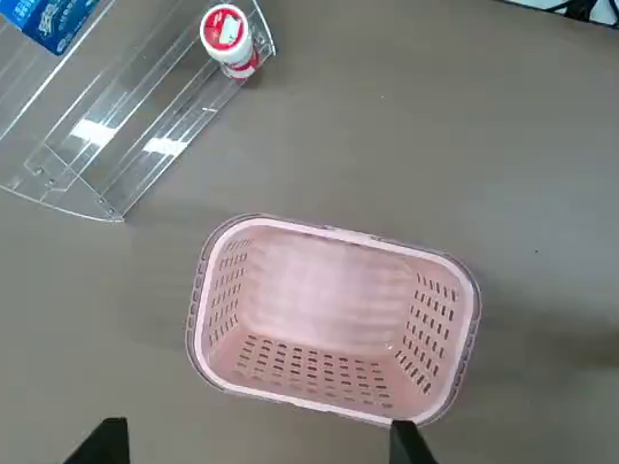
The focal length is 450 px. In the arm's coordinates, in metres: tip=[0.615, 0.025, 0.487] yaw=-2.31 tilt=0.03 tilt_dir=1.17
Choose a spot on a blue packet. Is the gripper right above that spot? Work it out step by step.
Blue packet: pixel (49, 22)
Where the gripper would land: (293, 271)
Error right in the image ≈ -0.203 m
Error up in the image ≈ 0.243 m
Image right, in the arm's axes = (cos(yaw), sin(yaw)) = (cos(-2.31), sin(-2.31)) = (-0.674, -0.739)
Image up, in the arm's axes = (-sin(yaw), cos(yaw)) = (0.739, -0.674)
Move = error right × image right + error up × image up = -0.203 × (-0.674, -0.739) + 0.243 × (0.739, -0.674) = (0.316, -0.014) m
Target = tip + move = (0.615, 0.025) + (0.316, -0.014) = (0.931, 0.011) m
Distance to move = √(0.316² + (-0.014)²) = 0.316 m
Lined up (within 0.02 m)? 0.316 ≥ 0.02, so no
